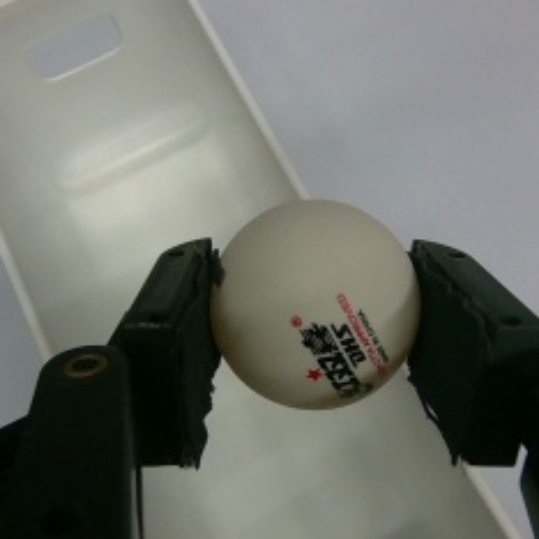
Camera-frame coordinates of the white table tennis ball (x right, y down, z forward), in millimeters? Answer: (10, 7, 85)
